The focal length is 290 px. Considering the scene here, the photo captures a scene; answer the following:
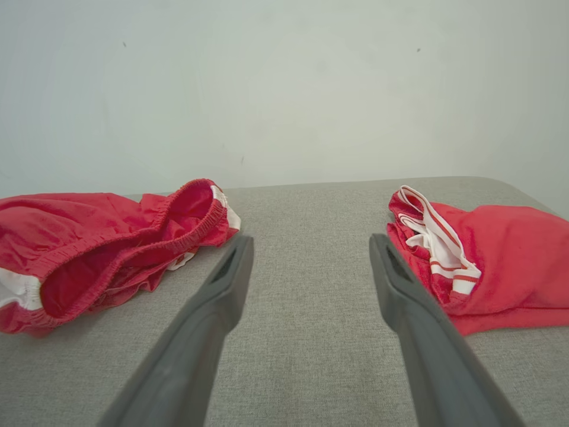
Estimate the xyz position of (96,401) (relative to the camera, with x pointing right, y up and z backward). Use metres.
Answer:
(-0.125, -0.126, -0.205)

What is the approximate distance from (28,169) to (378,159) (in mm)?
800

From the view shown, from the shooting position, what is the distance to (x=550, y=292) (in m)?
0.20

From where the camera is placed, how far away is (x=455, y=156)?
61.6 centimetres

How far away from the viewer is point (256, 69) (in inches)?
22.55

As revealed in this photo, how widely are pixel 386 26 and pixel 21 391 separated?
0.68m

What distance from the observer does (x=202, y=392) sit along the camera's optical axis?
0.226ft

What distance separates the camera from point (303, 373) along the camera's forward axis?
0.20m

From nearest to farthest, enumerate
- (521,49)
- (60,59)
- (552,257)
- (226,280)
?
(226,280), (552,257), (521,49), (60,59)

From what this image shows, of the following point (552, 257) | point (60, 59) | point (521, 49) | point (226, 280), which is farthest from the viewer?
point (60, 59)

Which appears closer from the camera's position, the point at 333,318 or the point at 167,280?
the point at 333,318

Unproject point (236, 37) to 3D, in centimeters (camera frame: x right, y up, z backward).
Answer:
(-8.9, 32.8, -55.0)

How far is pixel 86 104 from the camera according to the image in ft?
2.08

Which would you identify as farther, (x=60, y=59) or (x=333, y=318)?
(x=60, y=59)

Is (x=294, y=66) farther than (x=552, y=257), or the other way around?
(x=294, y=66)

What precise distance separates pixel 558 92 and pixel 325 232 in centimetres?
63.3

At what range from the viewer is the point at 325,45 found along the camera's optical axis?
0.54 m

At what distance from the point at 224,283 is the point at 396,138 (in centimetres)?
61.2

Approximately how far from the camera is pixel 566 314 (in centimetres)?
19.8

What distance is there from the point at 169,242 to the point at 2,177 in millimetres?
730

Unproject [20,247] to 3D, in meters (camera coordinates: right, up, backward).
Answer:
(-0.195, -0.025, -0.232)

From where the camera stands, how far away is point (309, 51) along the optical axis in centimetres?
54.9

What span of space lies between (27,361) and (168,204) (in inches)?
6.26
